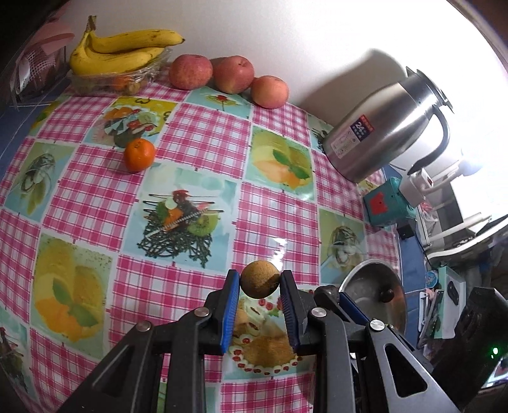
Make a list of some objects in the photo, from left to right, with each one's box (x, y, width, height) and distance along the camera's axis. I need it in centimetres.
- red apple: [169, 54, 44, 36]; 23.5 cm
- red apple: [213, 56, 41, 38]; 26.9 cm
- red apple: [251, 76, 38, 33]; 29.5 cm
- stainless steel bowl: [339, 259, 68, 75]; 29.1 cm
- teal box: [363, 177, 53, 50]; 30.6 cm
- white power adapter: [399, 168, 34, 39]; 24.7 cm

